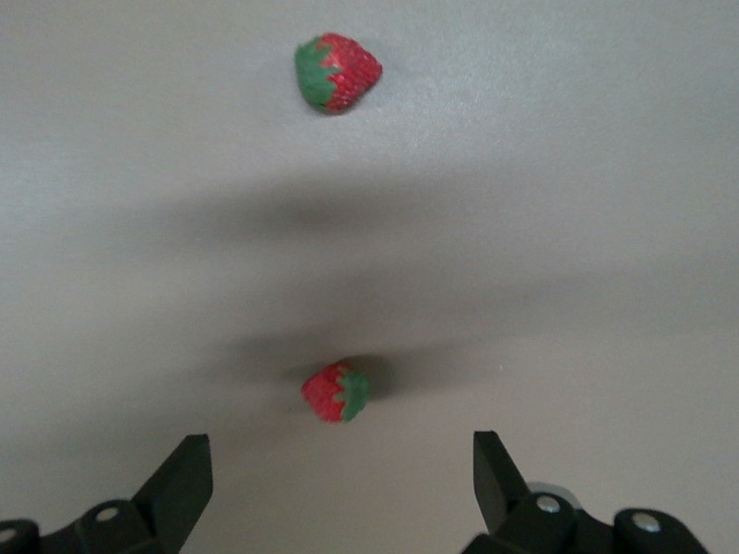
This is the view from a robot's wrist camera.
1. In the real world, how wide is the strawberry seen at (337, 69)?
Around 33 mm, I'd say.
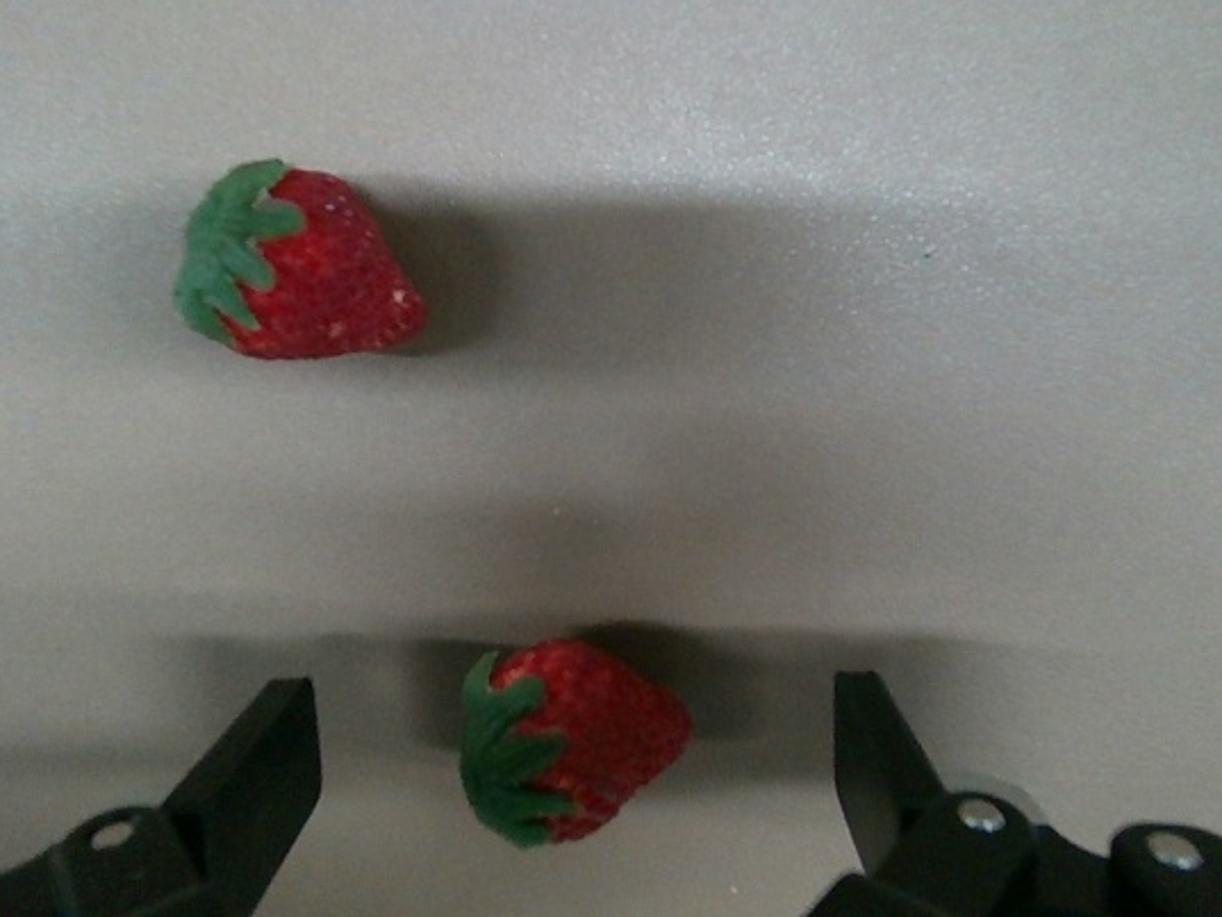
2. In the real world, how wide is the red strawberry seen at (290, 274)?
Around 30 mm, I'd say.
